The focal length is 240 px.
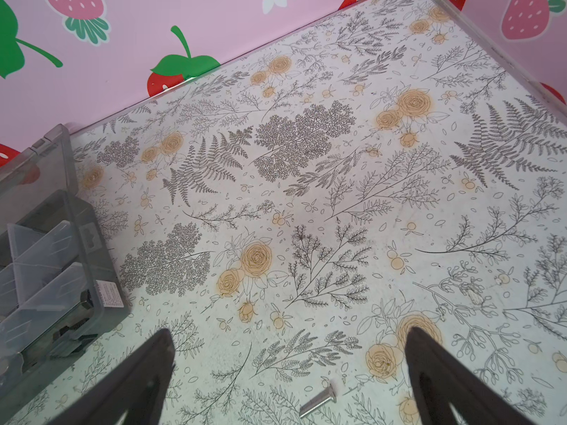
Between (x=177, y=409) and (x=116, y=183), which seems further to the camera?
(x=116, y=183)

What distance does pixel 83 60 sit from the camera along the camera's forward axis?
39.9cm

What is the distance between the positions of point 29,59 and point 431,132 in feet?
1.99

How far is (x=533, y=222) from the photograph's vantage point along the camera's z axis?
0.765ft

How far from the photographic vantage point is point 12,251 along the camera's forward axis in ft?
1.01

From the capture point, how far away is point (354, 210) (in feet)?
0.93

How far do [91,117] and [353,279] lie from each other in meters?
0.56

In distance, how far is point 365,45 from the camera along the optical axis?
0.37 meters

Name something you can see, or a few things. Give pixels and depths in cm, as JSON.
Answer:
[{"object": "silver screw", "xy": [318, 404], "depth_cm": 22.1}]

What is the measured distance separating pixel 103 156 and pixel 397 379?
52.1 centimetres

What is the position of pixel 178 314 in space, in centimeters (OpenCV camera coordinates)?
(-12.4, 11.3, 29.0)

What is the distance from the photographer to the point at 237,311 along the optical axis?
27.4 cm

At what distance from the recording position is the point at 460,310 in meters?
0.22

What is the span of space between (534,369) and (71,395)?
0.47m

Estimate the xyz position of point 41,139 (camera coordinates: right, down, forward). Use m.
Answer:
(-0.456, -0.129, 0.458)

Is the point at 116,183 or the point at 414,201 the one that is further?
the point at 116,183

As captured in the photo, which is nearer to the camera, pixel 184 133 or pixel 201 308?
pixel 201 308

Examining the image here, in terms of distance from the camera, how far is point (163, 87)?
467mm
